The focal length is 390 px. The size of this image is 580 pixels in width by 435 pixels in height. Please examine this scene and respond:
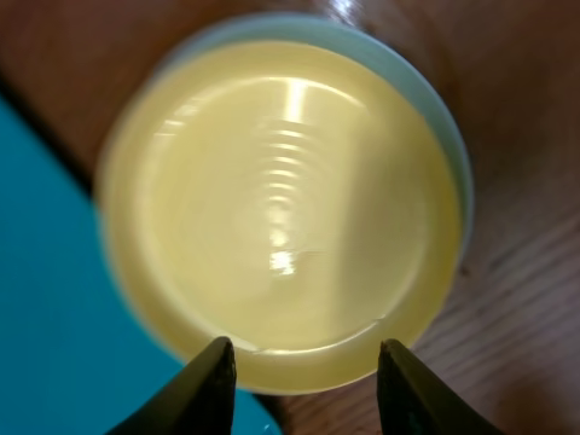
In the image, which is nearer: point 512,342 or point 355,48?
point 355,48

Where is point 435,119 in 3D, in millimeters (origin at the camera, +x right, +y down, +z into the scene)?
(65, -44, 172)

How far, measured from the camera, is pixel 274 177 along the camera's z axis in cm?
21.8

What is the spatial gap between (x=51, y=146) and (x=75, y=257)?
0.251ft

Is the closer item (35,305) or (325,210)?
(325,210)

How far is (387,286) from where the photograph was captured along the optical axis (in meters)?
0.220

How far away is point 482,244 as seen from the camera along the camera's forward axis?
0.678 feet

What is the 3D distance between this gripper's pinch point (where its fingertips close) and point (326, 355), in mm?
151

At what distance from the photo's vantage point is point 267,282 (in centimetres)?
23.6

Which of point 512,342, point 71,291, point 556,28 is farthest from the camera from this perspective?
point 71,291

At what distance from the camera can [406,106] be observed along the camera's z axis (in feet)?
0.572

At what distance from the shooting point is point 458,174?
0.606 ft

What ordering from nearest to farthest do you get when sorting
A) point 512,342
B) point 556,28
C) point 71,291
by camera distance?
point 556,28 → point 512,342 → point 71,291

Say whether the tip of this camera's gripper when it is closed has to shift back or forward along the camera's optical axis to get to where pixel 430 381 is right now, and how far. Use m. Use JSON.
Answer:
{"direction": "back", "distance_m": 0.025}

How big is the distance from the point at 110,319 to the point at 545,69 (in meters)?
0.306

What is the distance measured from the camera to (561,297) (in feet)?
0.678

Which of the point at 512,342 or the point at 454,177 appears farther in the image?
the point at 512,342

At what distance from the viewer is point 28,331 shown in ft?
1.021

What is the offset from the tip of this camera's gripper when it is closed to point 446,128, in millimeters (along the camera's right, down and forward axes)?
(66, -74, 76)

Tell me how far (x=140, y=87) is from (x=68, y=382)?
0.812 feet

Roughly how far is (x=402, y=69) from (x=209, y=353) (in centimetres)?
14.1

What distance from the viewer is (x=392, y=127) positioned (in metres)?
0.185

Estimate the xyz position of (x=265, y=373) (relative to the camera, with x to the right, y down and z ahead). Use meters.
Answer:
(-0.015, 0.094, 0.237)

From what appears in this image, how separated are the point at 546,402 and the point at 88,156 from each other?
1.042 ft

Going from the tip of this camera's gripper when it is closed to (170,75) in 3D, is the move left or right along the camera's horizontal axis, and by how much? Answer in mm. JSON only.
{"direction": "left", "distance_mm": 59}

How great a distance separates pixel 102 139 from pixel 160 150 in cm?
5.3

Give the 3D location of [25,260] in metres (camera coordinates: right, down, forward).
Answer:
(-0.188, 0.031, 0.285)
